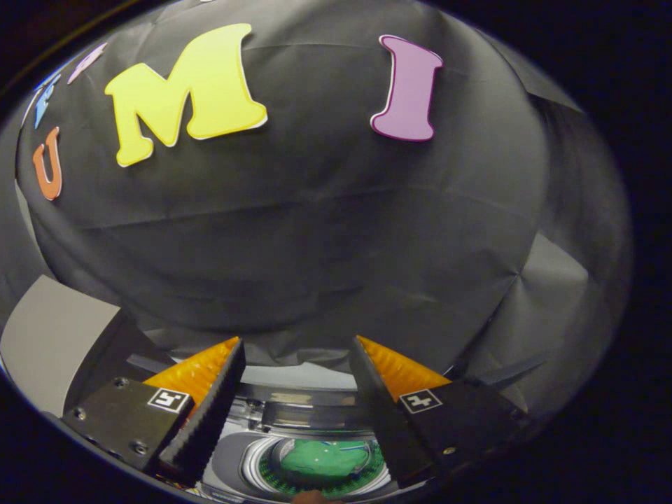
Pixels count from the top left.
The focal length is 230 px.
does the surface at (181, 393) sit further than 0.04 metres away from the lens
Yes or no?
Yes
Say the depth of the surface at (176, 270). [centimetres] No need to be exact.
52
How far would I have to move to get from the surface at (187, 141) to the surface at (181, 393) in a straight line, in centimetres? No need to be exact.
44
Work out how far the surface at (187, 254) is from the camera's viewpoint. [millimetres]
488
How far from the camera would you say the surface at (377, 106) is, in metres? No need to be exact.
0.32
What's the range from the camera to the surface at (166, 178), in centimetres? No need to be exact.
34
